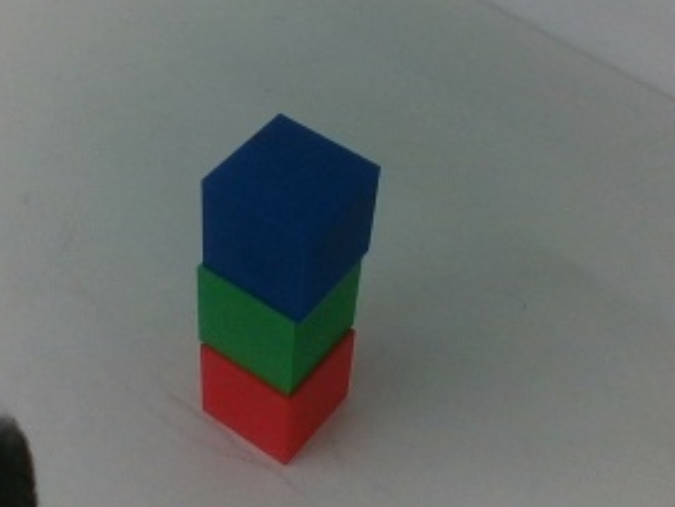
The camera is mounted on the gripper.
<question>Is the blue cube at 288,194's width under 30 mm? True or false?</question>
<answer>false</answer>
<question>Distance of the blue cube at 288,194 relative to the small matte red cube at 278,419? Give it in mm. Number only.</question>
<answer>118</answer>
<question>Which one is deeper in the image, the blue cube at 288,194 or the small matte red cube at 278,419?</question>
<answer>small matte red cube</answer>
<question>How far away from the viewer does the green cube at 278,345 sit? Give it in mm. Number only.</question>
<answer>459</answer>
